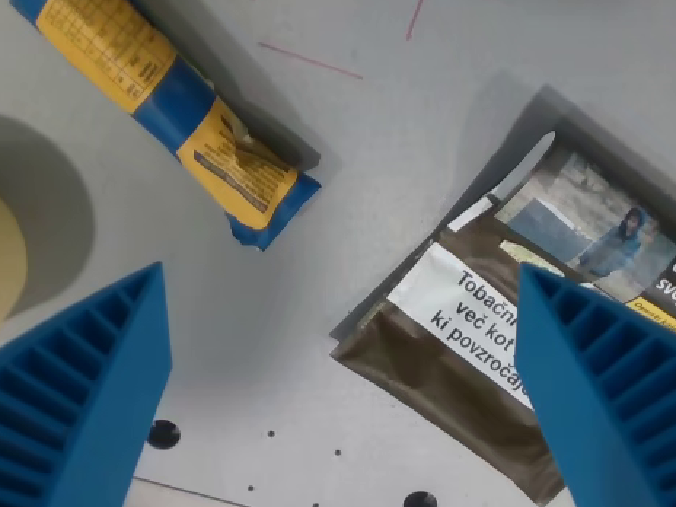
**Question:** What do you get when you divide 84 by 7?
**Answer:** Twelve.

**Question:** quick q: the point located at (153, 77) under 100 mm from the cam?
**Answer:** no

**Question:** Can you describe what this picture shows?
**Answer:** A blue two-fingered gripper is above a pale grey surface holding a yellow and blue packet, a brown tobacco pouch and part of a round yellowish object.

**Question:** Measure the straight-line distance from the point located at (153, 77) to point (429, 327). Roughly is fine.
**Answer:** 168 mm

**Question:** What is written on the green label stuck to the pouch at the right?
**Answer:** The label is white, with black Slovenian text.

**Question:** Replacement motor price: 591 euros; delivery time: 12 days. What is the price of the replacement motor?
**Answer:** The replacement motor costs 591 euros.

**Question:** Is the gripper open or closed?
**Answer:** The gripper is open.

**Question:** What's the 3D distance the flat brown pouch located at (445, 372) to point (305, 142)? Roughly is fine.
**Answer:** 128 mm

